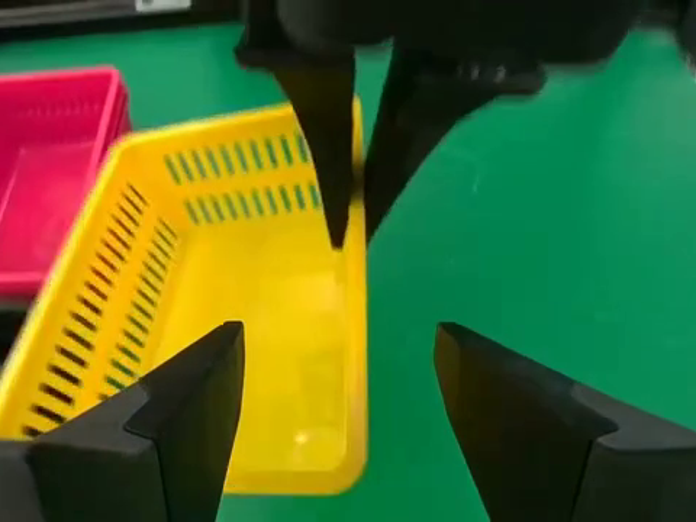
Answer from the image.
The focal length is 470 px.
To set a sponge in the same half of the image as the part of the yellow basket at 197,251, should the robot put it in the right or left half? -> left
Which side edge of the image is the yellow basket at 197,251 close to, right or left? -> left
